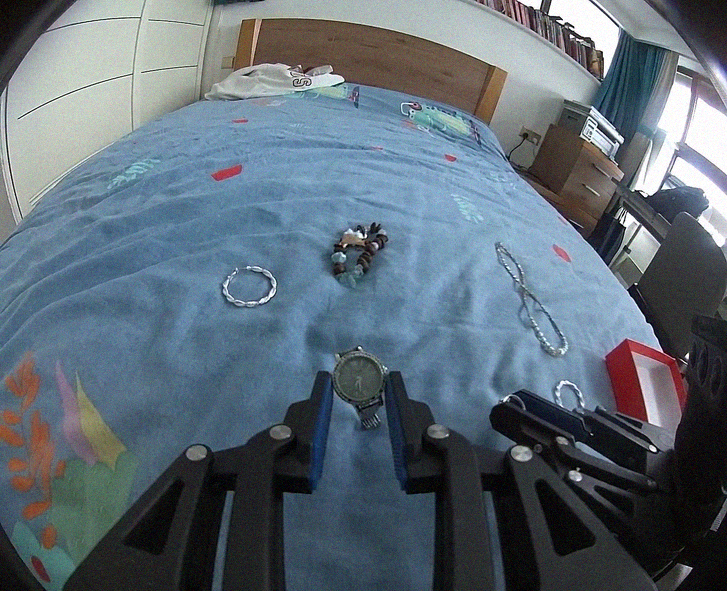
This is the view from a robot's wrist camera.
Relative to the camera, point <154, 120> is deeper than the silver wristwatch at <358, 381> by 44.5 cm.
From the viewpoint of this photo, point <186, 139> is 39.4 cm away.
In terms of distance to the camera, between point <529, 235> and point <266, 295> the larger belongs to point <529, 235>.
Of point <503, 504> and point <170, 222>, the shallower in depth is point <503, 504>.
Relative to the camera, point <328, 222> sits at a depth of 25.7 cm.
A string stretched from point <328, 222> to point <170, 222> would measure 15.7 cm.
